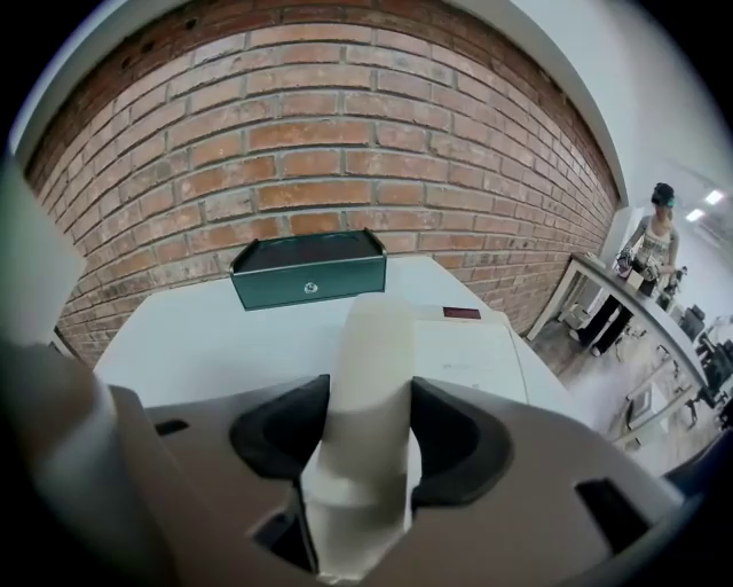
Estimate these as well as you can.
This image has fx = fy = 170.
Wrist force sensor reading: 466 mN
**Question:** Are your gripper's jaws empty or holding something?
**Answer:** They are holding a pale, elongated object.

**Question:** Has the dark green box at column 309, row 269 got more than 50 cm of space between it and the camera? (Y/N)
**Answer:** N

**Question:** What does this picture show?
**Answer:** It shows your gripper holding a pale, rounded object over a white surface, with a green box in front of a brick wall.

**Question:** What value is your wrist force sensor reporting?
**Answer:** My wrist force sensor is reporting 466 mN.

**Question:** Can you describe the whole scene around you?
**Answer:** A white surface with a dark green box on it stands in front of a red brick wall, and a pale object is between your black gripper fingers. Off to the right, a person stands at a long table in a bright room with ceiling lights and office chairs.

